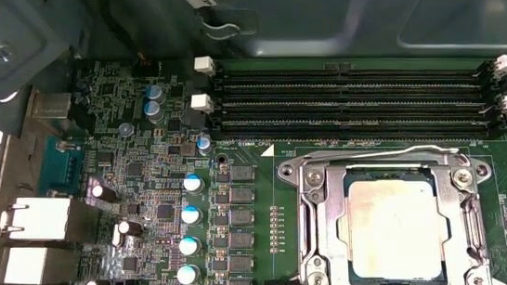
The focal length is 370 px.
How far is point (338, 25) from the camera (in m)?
0.177
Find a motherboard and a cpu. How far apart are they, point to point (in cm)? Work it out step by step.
Motherboard: at (254, 161), depth ≈ 18.2 cm
Cpu: at (395, 221), depth ≈ 16.4 cm
Gap in the image plane ≈ 6.8 cm
Depth gap = 18.2 - 16.4 = 1.8 cm
Total distance = √(gap in the image plane² + depth gap²) = √(6.8² + 1.8²) = 7.0 cm
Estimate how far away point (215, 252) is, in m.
0.169
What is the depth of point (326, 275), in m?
0.161
